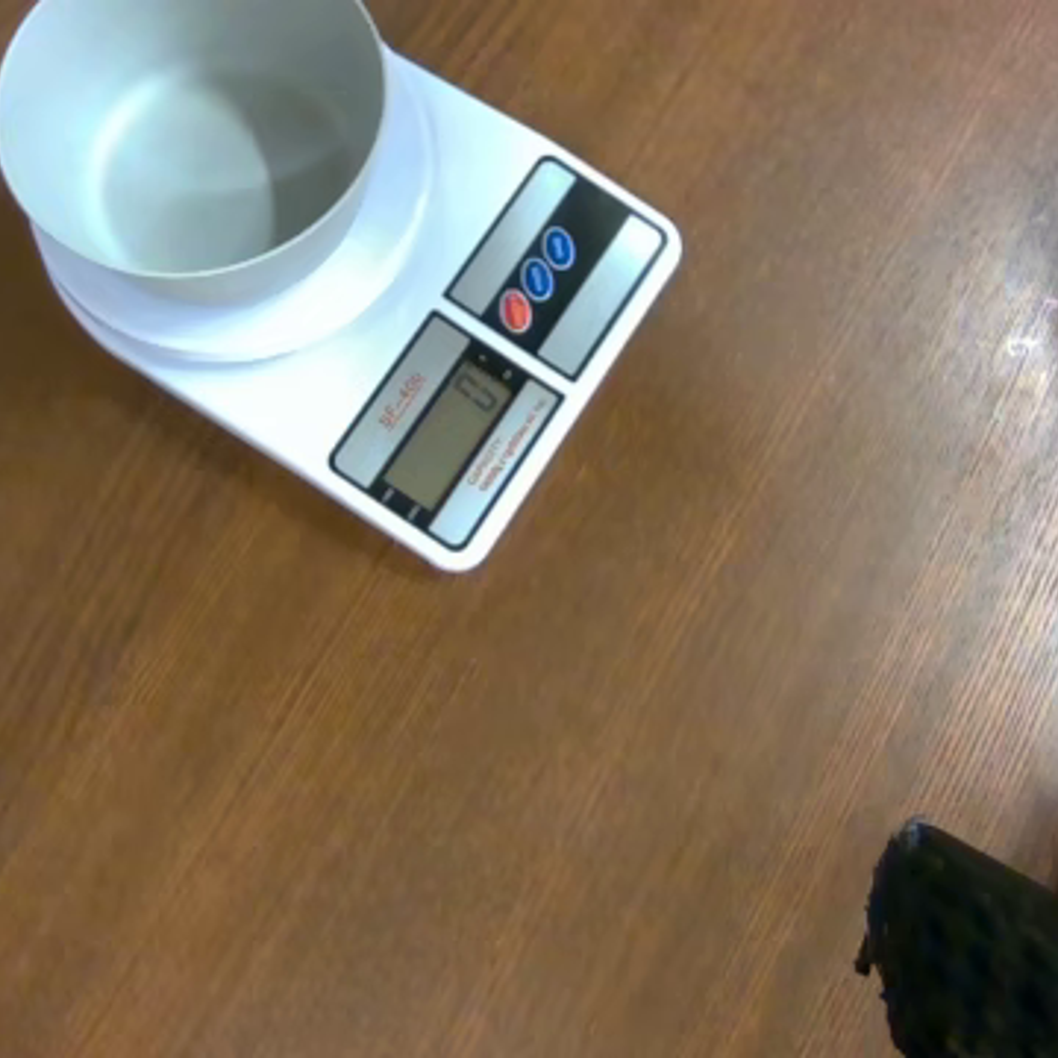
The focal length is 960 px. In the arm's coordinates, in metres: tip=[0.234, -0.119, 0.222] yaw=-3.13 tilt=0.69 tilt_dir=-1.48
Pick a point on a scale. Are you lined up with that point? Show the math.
Scale: pixel (404, 377)
Spot straight below the gripper: (477, 789)
Error right in the image ≈ -0.026 m
Error up in the image ≈ 0.137 m
Image right, in the arm's axes = (cos(yaw), sin(yaw)) = (cos(-3.13), sin(-3.13)) = (-1.000, -0.012)
Image up, in the arm's axes = (-sin(yaw), cos(yaw)) = (0.012, -1.000)
Move = error right × image right + error up × image up = -0.026 × (-1.000, -0.012) + 0.137 × (0.012, -1.000) = (0.028, -0.137) m
Goal = tip + move = (0.234, -0.119) + (0.028, -0.137) = (0.262, -0.256) m
Distance to move = √(0.028² + (-0.137)²) = 0.140 m
Lined up (within 0.02 m)? 0.140 ≥ 0.02, so no
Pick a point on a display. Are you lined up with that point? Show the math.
Display: pixel (471, 407)
Spot straight below the gripper: (477, 789)
Error right in the image ≈ -0.003 m
Error up in the image ≈ 0.128 m
Image right, in the arm's axes = (cos(yaw), sin(yaw)) = (cos(-3.13), sin(-3.13)) = (-1.000, -0.012)
Image up, in the arm's axes = (-sin(yaw), cos(yaw)) = (0.012, -1.000)
Move = error right × image right + error up × image up = -0.003 × (-1.000, -0.012) + 0.128 × (0.012, -1.000) = (0.005, -0.128) m
Goal = tip + move = (0.234, -0.119) + (0.005, -0.128) = (0.239, -0.247) m
Distance to move = √(0.005² + (-0.128)²) = 0.128 m
Lined up (within 0.02 m)? 0.128 ≥ 0.02, so no
